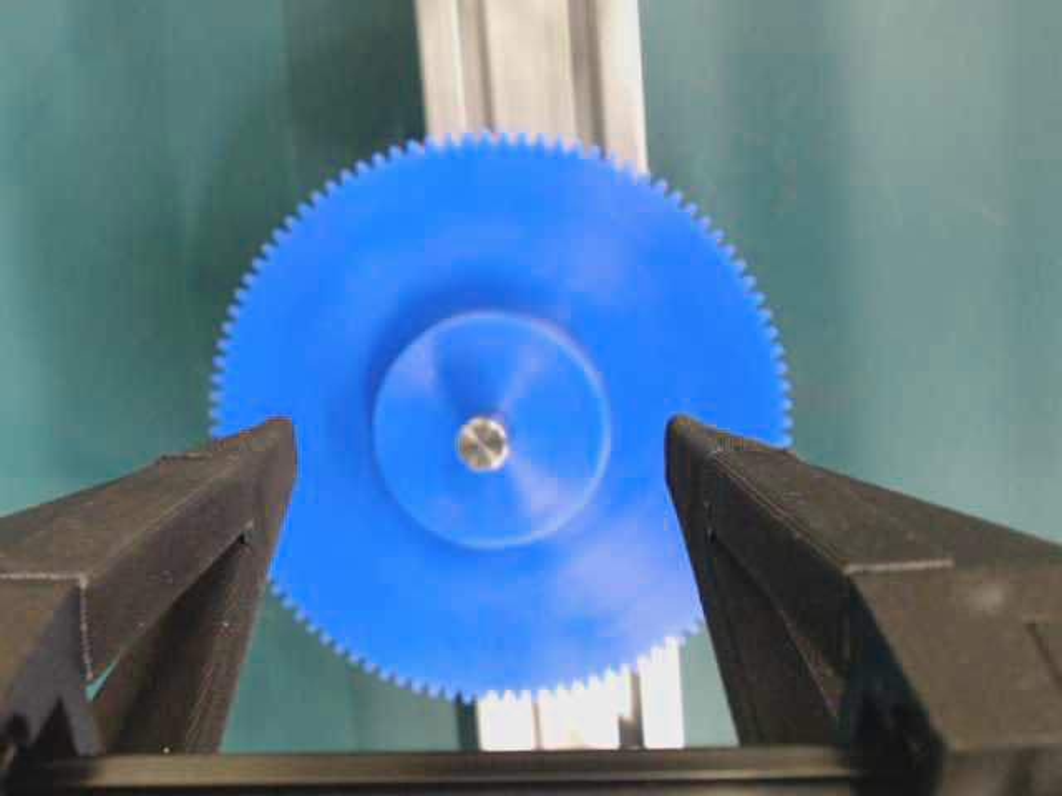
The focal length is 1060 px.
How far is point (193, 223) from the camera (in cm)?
32.1
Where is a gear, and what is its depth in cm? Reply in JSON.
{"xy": [482, 327], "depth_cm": 26.2}
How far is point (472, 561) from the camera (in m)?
0.274
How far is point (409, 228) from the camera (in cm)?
26.7
